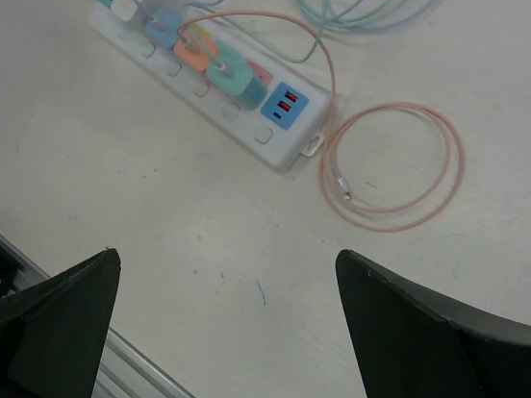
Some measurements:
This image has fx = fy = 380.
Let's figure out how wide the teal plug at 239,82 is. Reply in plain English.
From the image, the width of the teal plug at 239,82 is estimated at 2.8 cm.
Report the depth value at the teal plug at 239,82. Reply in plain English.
The distance between the lens and the teal plug at 239,82 is 31.5 cm.
